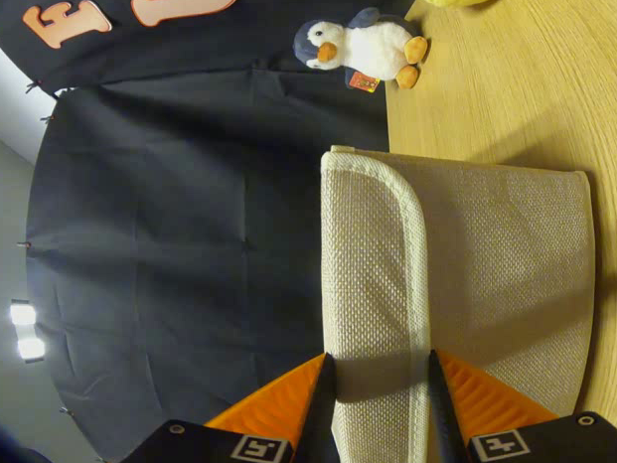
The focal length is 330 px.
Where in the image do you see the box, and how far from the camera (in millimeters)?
(508, 269), 149 millimeters

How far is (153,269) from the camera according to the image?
956 millimetres

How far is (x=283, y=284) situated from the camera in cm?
95.6

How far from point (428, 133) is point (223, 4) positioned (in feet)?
2.24

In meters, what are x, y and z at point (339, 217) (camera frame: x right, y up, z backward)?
(0.013, 0.007, -0.141)

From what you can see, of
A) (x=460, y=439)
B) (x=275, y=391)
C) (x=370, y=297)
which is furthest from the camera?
(x=370, y=297)

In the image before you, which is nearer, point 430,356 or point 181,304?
point 430,356

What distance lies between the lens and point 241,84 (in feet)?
3.10

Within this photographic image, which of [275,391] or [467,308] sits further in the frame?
[467,308]

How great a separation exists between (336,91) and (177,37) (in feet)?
1.83

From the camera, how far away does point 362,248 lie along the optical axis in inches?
5.48

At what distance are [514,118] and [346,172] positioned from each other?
0.25 m

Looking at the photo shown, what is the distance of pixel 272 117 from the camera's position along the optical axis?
978 mm

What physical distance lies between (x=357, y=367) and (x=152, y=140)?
3.595ft

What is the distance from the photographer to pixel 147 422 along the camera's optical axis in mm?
894

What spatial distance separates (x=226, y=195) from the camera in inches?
38.53

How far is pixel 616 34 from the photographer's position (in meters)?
0.11

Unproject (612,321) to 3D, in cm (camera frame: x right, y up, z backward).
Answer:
(22.0, -8.3, -15.5)
